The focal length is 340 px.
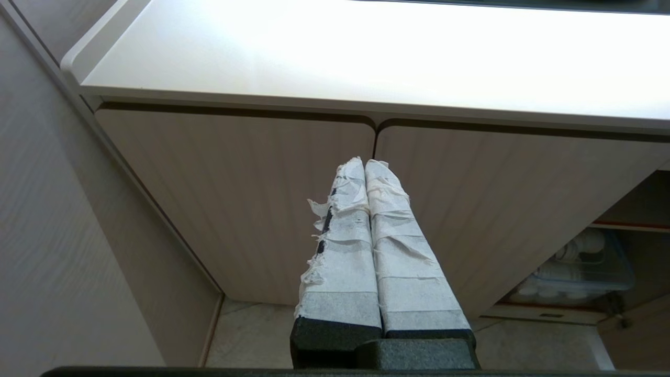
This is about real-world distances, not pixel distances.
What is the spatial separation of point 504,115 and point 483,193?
175 mm

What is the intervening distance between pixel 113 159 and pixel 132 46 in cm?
22.2

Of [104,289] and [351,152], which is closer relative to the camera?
[351,152]

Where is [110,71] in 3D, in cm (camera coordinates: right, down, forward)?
(-31.5, -17.0, 47.3)

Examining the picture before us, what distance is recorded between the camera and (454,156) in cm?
50.9

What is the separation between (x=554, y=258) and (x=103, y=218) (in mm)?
1164

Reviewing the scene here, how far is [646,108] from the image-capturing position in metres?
0.44

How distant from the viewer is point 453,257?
0.78 meters

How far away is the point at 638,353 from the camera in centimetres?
97.4

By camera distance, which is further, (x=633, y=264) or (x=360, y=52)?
(x=633, y=264)

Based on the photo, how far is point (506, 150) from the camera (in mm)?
490

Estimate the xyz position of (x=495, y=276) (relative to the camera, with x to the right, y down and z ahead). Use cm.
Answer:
(40.3, 21.1, 84.9)

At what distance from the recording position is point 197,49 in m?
0.51

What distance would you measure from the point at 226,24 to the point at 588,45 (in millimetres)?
572

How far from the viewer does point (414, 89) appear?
0.46 m

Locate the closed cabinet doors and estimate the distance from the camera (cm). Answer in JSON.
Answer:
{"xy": [251, 199], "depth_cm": 65.3}

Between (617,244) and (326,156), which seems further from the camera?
(617,244)

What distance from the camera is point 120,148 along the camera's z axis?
0.56m
